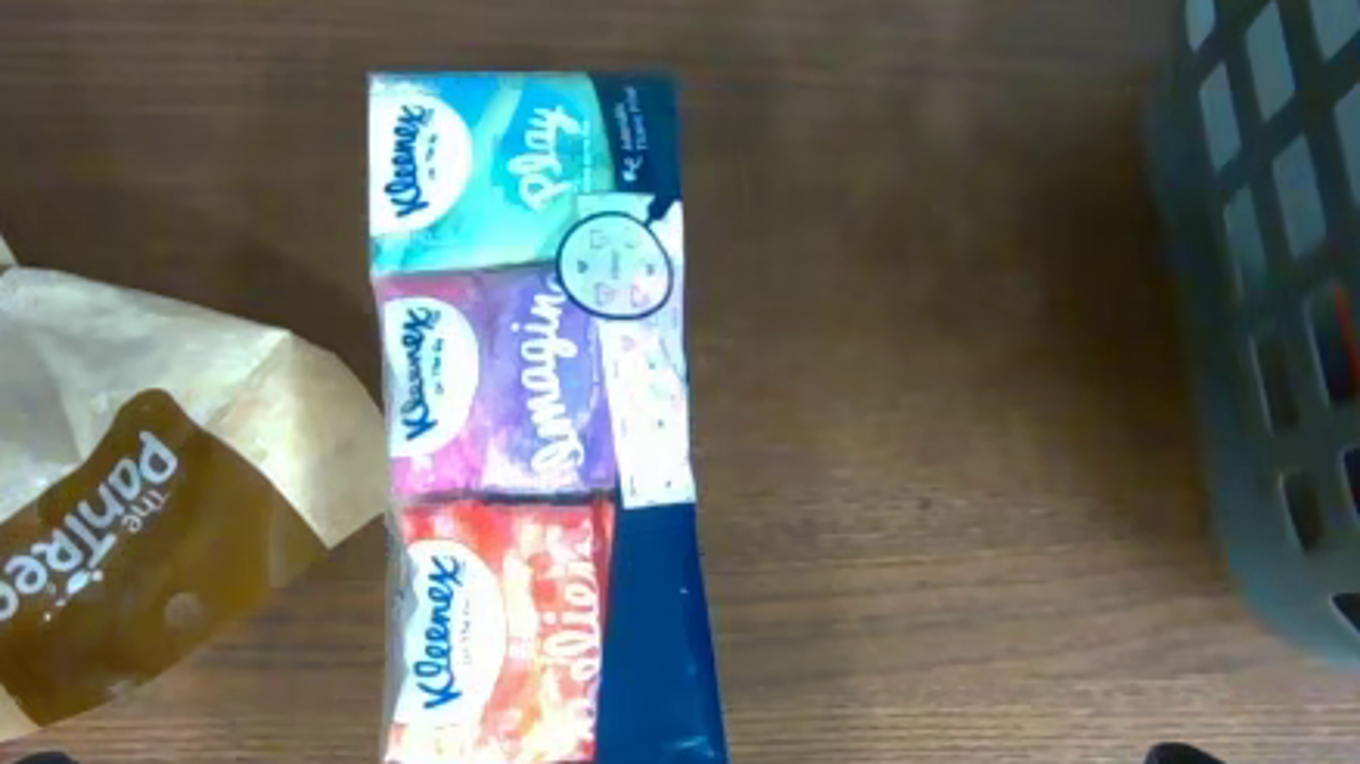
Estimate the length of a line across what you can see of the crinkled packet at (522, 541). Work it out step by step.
True size ~ 6.2 cm
Edges: (393, 542), (695, 541)
Size in pixels = sqrt((695 - 393)**2 + (542 - 541)**2) = 302 px
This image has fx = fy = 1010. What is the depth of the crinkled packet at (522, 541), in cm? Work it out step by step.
Distance = focal length * true size / size in pixels = 1010 * 6.2 / 302 = 20.7 cm
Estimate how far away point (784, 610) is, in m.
0.270
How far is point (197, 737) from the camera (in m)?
0.253
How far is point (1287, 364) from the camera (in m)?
0.230
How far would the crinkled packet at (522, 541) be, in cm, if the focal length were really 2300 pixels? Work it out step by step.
Distance = focal length * true size / size in pixels = 2300 * 6.2 / 302 = 47.2 cm
